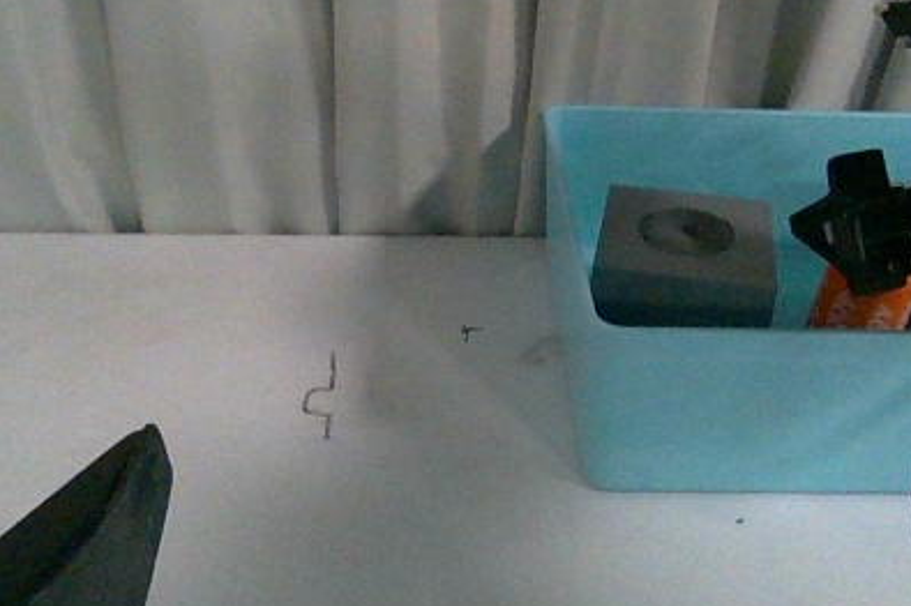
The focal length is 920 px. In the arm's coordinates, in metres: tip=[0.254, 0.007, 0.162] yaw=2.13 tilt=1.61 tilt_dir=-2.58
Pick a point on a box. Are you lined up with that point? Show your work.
Box: at (808, 415)
Where the gripper would land, going straight down: below the image
Gap right in the image ≈ 0.163 m
Gap up in the image ≈ 0.245 m
Image right, in the arm's axes = (cos(yaw), sin(yaw)) = (cos(2.13), sin(2.13)) = (-0.531, 0.848)
Image up, in the arm's axes = (-sin(yaw), cos(yaw)) = (-0.848, -0.531)
Move = gap right × image right + gap up × image up = 0.163 × (-0.531, 0.848) + 0.245 × (-0.848, -0.531) = (-0.294, 0.008) m
Target = tip + move = (0.254, 0.007) + (-0.294, 0.008) = (-0.040, 0.015) m
Length of the move = √((-0.294)² + 0.008²) = 0.294 m
Lined up (within 0.02 m)? 0.294 ≥ 0.02, so no
